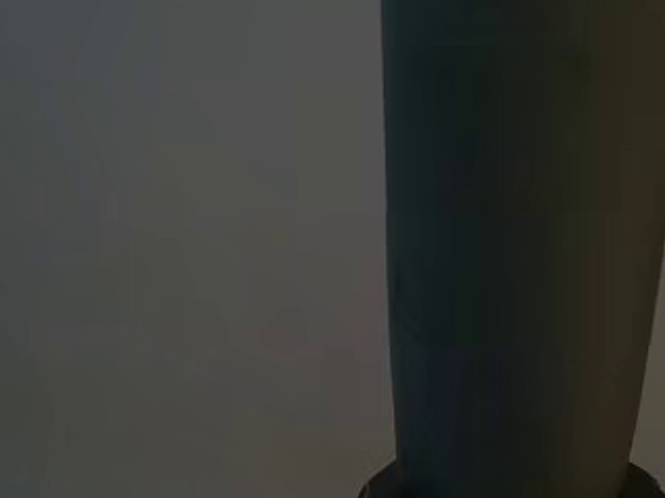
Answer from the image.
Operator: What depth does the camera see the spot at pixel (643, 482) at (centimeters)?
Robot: about 8.3 cm
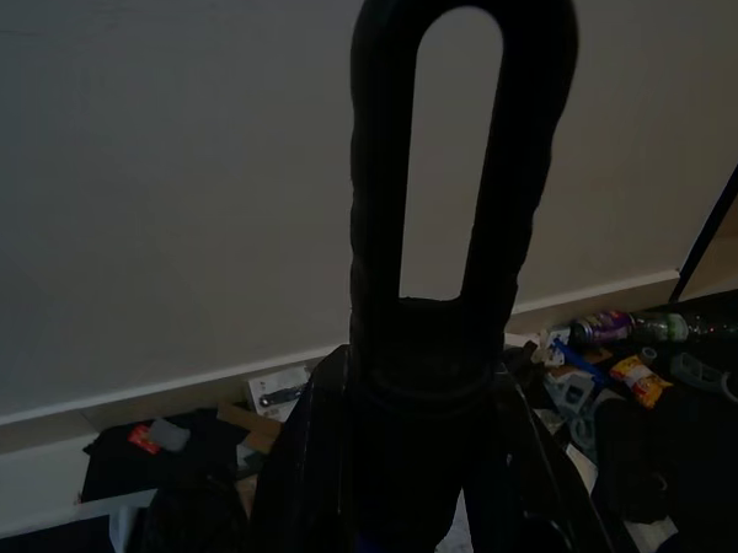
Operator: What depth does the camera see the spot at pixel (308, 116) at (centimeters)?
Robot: about 53.4 cm
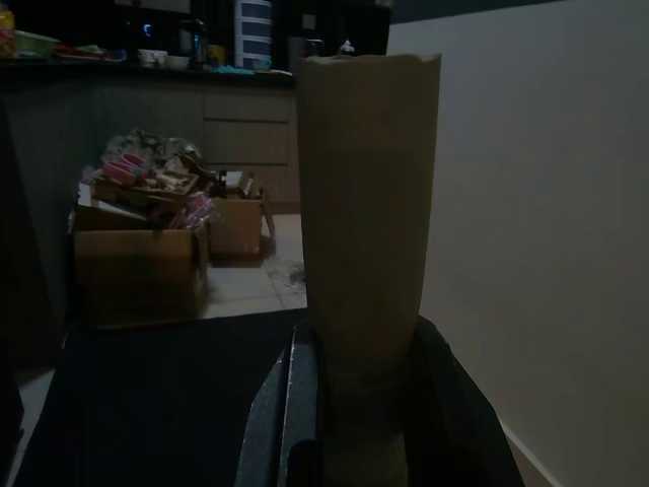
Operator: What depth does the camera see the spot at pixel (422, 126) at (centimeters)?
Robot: about 7.0 cm
